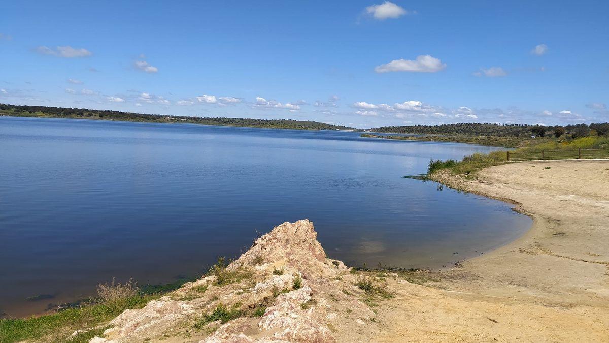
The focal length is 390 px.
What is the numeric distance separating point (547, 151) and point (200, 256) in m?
47.8

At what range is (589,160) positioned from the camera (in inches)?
1638

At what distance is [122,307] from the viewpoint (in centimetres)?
953

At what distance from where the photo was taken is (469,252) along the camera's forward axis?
17562 millimetres

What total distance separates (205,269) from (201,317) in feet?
20.5

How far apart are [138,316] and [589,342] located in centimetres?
975

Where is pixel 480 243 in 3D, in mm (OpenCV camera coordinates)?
(8621, 3498, 19141)

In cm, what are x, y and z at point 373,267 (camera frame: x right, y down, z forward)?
(266, 369, 1505)

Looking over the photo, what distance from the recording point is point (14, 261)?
1452cm

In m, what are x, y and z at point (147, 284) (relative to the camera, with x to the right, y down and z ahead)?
(-5.23, 3.77, 13.09)

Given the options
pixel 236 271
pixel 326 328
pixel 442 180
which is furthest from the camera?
pixel 442 180

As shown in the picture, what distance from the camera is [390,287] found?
11688mm

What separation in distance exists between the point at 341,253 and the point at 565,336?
9.20m

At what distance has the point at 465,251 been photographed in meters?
17.7

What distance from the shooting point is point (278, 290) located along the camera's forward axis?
30.5 feet

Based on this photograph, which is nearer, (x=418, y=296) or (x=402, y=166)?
(x=418, y=296)

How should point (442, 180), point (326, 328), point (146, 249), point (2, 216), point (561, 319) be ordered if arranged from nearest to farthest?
point (326, 328) < point (561, 319) < point (146, 249) < point (2, 216) < point (442, 180)

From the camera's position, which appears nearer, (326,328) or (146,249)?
(326,328)

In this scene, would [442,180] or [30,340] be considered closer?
[30,340]

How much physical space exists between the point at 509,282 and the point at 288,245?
7446 millimetres

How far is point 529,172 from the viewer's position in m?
38.7

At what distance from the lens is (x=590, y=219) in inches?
889

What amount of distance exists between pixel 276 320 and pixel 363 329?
78.1 inches
